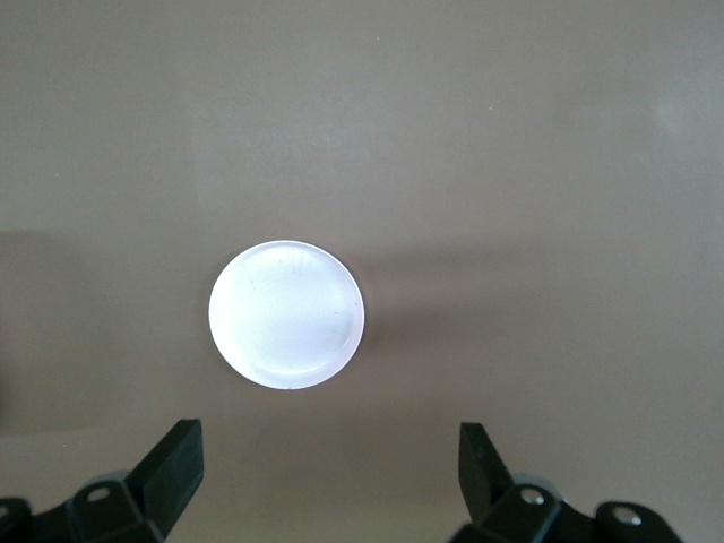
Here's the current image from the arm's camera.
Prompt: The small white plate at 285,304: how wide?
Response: Roughly 0.184 metres

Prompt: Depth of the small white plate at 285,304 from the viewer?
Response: Roughly 0.535 metres

